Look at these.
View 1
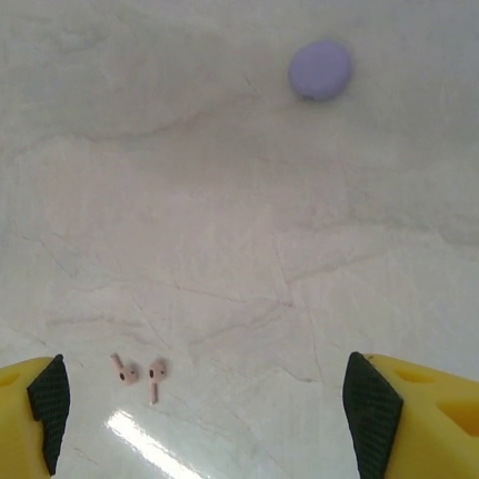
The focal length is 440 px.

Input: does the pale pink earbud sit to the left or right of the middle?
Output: left
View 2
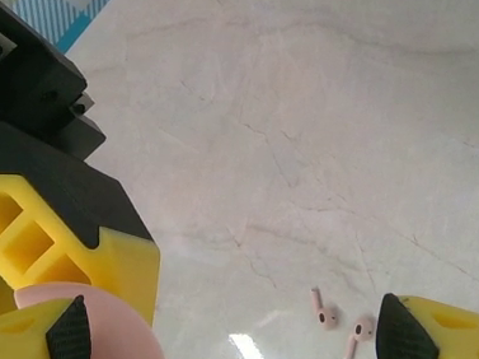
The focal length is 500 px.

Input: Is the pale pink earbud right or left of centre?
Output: right
